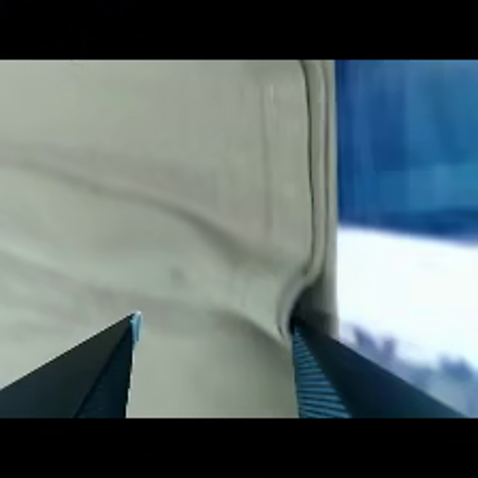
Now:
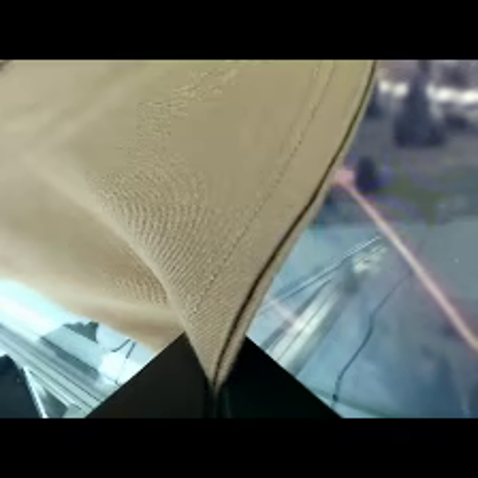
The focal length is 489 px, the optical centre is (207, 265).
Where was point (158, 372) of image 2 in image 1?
on the gripper
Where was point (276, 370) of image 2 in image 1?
on the gripper
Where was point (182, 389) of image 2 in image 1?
on the gripper
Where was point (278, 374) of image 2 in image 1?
on the gripper
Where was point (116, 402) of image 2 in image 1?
on the gripper
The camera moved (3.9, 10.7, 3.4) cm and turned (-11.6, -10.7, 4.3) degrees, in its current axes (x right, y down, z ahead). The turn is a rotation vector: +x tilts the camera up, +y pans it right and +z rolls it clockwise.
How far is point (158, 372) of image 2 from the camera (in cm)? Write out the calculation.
Same point in image 1: it moves with the camera, so can't triangulate
Estimated depth: about 14.2 cm
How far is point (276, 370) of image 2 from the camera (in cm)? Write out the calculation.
Same point in image 1: it moves with the camera, so can't triangulate
Estimated depth: about 14.7 cm
